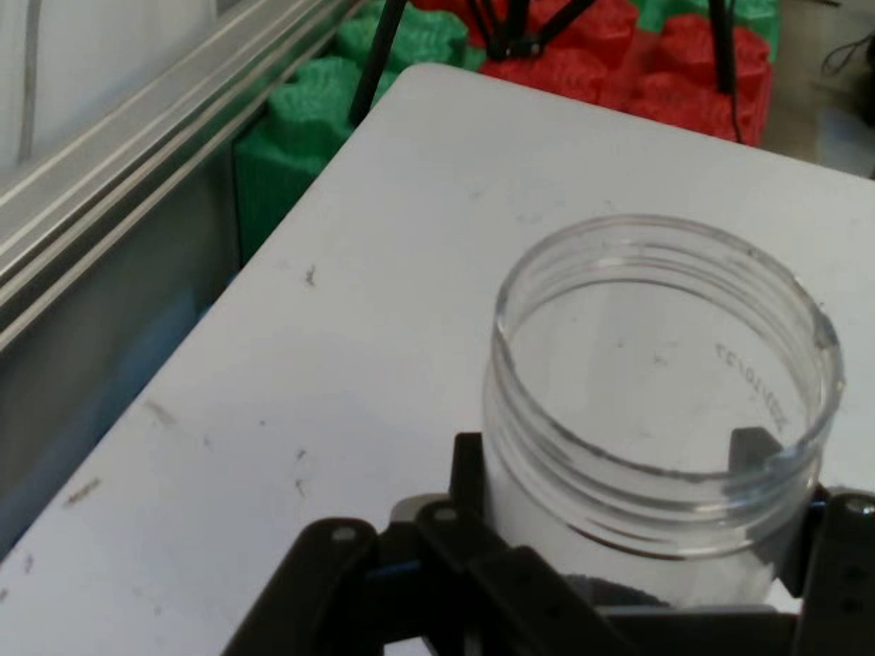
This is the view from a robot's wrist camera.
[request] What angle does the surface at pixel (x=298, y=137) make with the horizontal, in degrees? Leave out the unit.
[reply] 79
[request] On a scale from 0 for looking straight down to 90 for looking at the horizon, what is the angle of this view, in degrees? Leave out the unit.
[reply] 46
